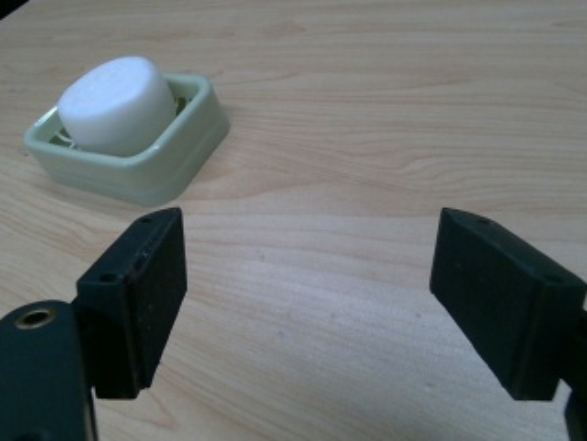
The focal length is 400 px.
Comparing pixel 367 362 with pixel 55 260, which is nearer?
pixel 367 362

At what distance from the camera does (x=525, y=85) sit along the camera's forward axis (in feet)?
0.749

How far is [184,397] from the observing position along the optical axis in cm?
15.8

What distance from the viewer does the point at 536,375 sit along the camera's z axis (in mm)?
74

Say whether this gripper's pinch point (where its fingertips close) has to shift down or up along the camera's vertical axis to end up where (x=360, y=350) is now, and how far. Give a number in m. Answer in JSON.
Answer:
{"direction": "down", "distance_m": 0.043}

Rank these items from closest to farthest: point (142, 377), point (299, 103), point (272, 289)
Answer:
point (142, 377), point (272, 289), point (299, 103)

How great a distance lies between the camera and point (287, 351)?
161 mm

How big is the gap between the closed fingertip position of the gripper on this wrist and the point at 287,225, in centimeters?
8.9

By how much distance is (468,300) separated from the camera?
0.090 meters

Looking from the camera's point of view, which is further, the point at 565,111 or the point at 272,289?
the point at 565,111

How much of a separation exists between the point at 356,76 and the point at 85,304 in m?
0.244

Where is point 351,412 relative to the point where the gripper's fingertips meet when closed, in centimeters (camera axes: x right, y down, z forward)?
(1.6, 6.2, 2.9)

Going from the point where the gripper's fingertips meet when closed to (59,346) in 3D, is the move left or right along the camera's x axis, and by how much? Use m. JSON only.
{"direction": "left", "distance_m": 0.038}

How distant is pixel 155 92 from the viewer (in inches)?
8.92

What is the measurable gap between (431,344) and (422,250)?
42 mm

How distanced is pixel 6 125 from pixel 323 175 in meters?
0.305

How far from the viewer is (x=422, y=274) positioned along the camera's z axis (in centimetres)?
16.9

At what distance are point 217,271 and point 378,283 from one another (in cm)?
7.6

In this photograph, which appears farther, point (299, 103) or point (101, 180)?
point (299, 103)

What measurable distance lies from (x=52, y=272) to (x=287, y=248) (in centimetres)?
13.5

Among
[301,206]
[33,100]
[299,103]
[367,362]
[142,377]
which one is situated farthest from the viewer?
[33,100]

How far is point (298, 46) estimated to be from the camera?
0.312 metres

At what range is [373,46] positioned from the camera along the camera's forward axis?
0.288m

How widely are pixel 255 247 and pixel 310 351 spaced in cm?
6.0

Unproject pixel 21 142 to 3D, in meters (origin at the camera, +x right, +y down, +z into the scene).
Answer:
(-0.226, -0.065, 0.319)

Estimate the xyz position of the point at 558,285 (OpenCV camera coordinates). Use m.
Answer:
(0.044, 0.011, 0.069)

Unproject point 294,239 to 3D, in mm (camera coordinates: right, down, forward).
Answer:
(0, 9, 195)
